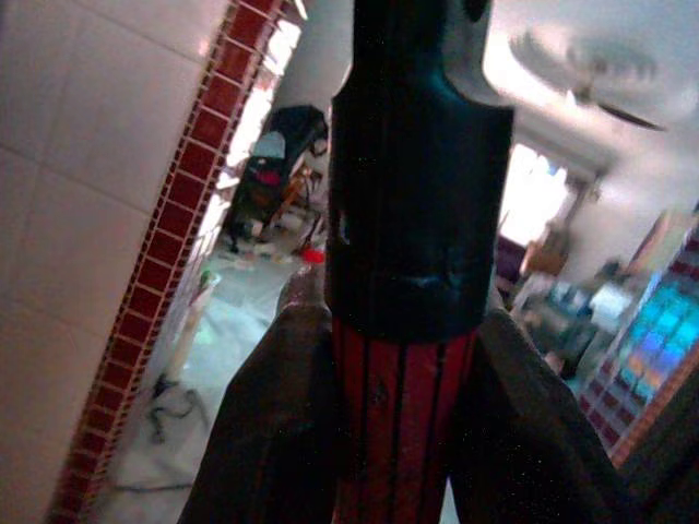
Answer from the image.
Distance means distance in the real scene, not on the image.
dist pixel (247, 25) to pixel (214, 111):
5.0 in
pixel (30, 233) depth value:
27.1 in
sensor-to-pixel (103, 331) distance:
28.8 in
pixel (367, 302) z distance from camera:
2.3 in
